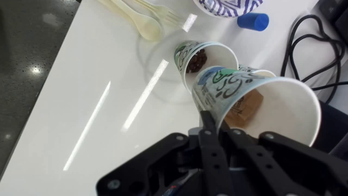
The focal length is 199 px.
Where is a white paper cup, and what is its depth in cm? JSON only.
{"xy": [233, 89], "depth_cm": 14.9}
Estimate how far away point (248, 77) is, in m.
0.152
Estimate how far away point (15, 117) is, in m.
1.216
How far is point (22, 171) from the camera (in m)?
0.429
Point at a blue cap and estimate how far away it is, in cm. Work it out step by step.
Location: (253, 22)
Edges: (236, 20), (269, 23)
Size in pixels = sqrt((269 - 236)**2 + (23 - 20)**2) = 33 px
True size ~ 6.3 cm
Depth = focal length * true size / size in pixels = 199 * 6.3 / 33 = 38.0 cm
